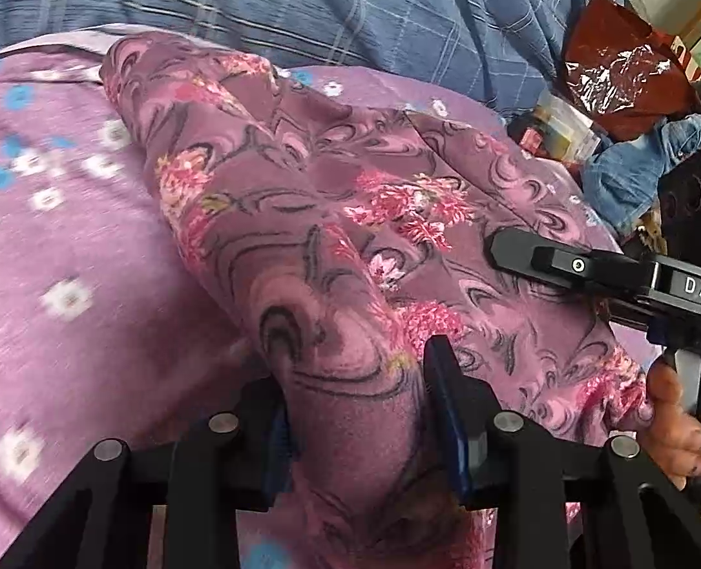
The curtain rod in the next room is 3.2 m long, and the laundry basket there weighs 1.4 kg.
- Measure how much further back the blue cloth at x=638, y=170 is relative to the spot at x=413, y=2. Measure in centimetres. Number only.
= 19.2
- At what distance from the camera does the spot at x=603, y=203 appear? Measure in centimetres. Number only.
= 56.7
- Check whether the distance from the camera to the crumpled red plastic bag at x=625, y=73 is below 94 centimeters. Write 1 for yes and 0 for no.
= 1
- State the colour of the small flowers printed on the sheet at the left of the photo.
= White and blue
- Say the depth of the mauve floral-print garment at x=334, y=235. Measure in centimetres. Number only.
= 10.2
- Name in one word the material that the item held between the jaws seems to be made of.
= Fabric
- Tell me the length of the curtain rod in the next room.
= The curtain rod in the next room is 3.2 m long.
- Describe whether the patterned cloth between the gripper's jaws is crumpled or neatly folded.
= Crumpled and bunched up
